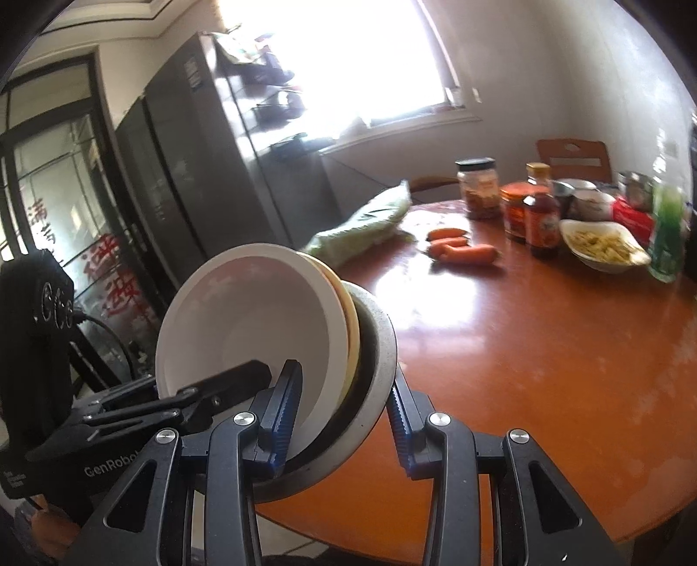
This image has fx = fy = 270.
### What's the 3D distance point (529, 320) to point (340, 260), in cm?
36.5

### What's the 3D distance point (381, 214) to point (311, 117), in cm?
114.7

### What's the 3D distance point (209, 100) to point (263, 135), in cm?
29.0

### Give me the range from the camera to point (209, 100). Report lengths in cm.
73.0

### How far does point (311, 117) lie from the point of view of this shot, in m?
1.287

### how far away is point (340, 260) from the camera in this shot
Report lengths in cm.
53.2

